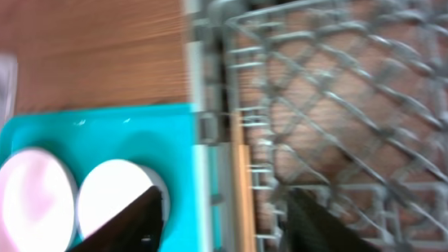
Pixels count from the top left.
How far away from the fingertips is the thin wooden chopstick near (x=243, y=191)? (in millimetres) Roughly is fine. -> 208 mm.
